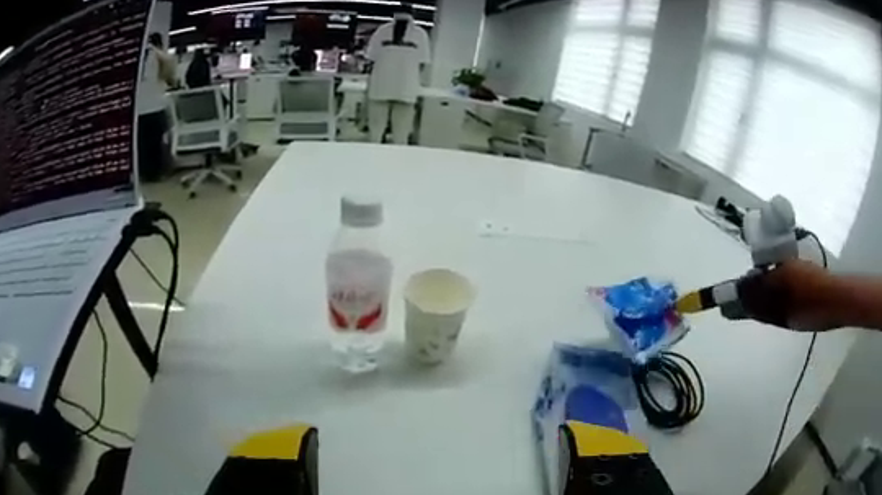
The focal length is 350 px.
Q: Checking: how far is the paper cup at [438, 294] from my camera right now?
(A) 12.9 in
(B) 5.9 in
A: A
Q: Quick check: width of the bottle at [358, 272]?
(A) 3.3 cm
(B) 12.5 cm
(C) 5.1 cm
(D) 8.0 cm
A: C
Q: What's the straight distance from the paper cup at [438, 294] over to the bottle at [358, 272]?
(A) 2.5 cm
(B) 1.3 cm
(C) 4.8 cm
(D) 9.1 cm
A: D
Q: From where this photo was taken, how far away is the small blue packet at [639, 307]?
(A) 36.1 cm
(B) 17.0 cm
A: A
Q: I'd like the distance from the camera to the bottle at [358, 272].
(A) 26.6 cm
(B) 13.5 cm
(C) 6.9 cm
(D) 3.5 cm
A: A
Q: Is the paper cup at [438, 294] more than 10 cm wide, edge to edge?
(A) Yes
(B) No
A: B
